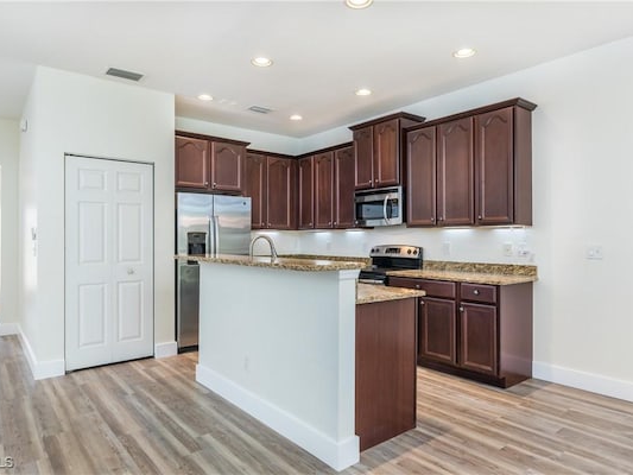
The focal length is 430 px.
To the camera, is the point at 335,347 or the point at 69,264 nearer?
the point at 335,347

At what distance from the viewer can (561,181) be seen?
3771mm

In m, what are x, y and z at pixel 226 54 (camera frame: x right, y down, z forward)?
(-0.77, -1.56, 3.62)

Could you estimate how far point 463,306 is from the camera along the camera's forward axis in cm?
381

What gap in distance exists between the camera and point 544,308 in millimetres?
3869

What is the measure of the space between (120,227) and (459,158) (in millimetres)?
3495

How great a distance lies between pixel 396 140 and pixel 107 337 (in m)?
3.68

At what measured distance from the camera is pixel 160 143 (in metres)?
4.67

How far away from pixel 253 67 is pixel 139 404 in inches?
119

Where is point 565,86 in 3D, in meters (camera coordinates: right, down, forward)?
(2.19, -1.33, 3.74)

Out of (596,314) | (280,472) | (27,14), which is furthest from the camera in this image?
(596,314)

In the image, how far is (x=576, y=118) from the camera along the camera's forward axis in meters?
3.67

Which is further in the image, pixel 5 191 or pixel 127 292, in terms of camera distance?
pixel 5 191

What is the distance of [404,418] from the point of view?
2.79 meters

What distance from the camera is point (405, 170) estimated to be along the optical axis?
473 cm

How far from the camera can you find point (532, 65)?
3.88 m

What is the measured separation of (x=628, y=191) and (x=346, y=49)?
8.27ft

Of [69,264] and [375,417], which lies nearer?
[375,417]

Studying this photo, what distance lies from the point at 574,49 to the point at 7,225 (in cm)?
690

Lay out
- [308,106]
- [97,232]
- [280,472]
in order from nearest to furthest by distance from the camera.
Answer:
[280,472], [97,232], [308,106]

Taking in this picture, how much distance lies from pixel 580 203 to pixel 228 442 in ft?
11.0

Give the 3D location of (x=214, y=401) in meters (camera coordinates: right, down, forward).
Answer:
(-0.80, 1.28, 3.33)

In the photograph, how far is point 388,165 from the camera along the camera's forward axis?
4.82 meters
